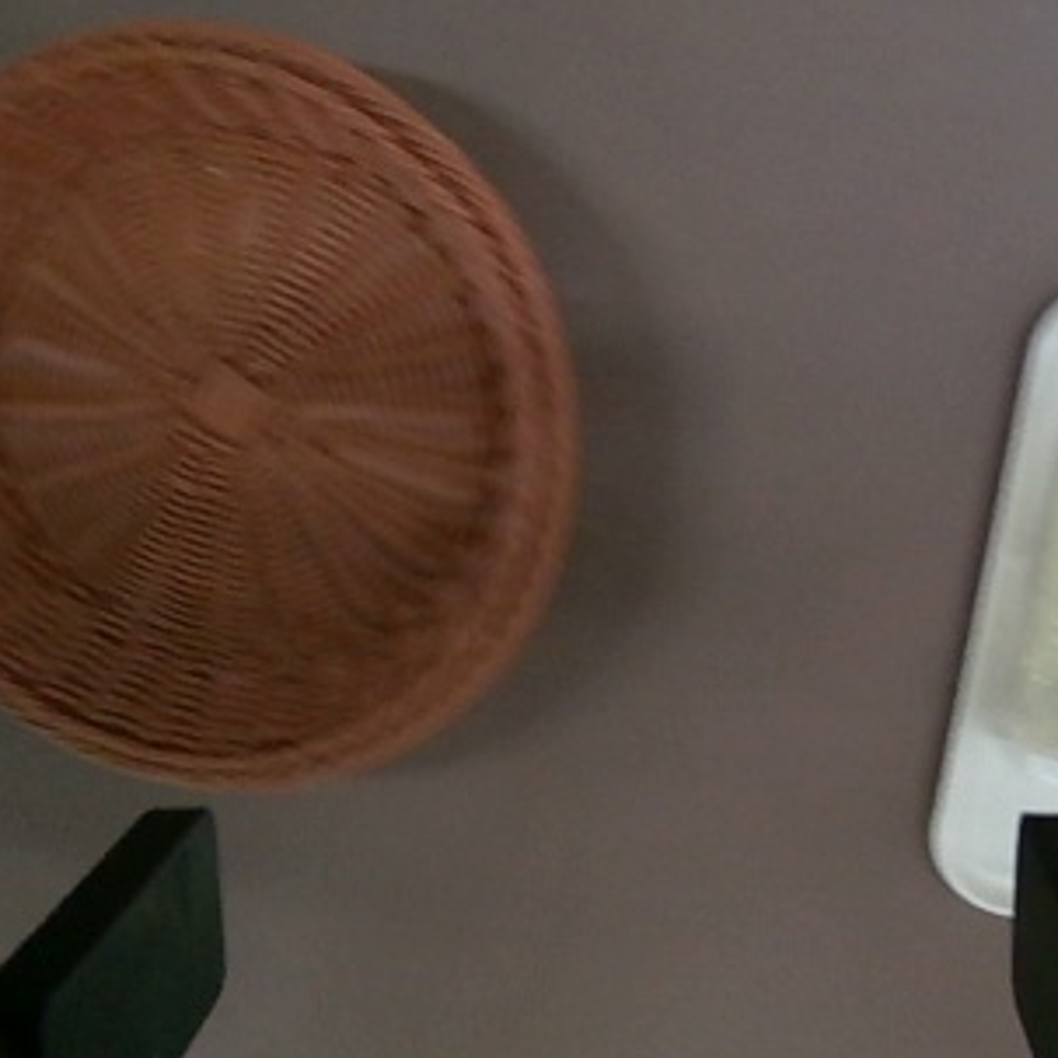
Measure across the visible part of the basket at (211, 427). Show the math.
True size ≈ 28.6 cm
Edges: (204, 26), (204, 783)
Size in the image = 783 - 26 = 757 px
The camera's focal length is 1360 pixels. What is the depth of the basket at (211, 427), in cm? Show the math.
Depth = focal length · true size / size in the image = 1360 · 28.6 / 757 = 51.4 cm
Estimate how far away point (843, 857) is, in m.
0.568
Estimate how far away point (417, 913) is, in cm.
59.2
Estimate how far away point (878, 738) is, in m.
0.557
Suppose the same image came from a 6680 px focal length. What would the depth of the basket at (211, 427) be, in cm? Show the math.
Depth = focal length · true size / size in the image = 6680 · 28.6 / 757 = 252.4 cm
